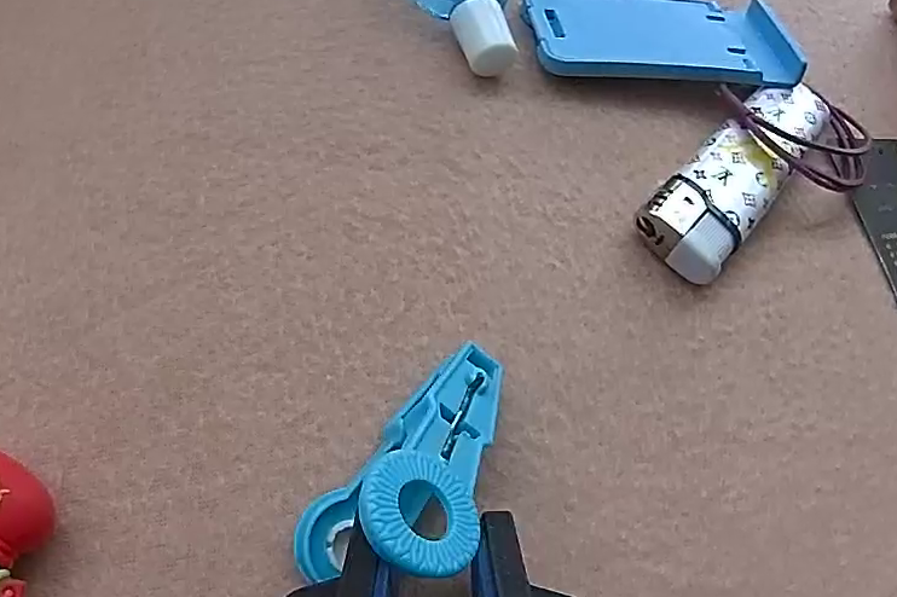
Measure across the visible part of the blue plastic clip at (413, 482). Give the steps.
Actual size ≈ 2.1 cm
Edges: (378, 449), (478, 542)
Size in pixels = sqrt((478 - 378)^2 + (542 - 449)^2) = 137 px
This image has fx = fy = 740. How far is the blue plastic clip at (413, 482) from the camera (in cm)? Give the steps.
Distance = focal length * actual size / size in pixels = 740 * 2.1 / 137 = 11.3 cm
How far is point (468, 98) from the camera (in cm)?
17.6
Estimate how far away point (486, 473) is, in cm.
14.0
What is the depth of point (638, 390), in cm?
15.2
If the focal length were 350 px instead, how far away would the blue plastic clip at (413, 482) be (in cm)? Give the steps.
Distance = focal length * actual size / size in pixels = 350 * 2.1 / 137 = 5.4 cm
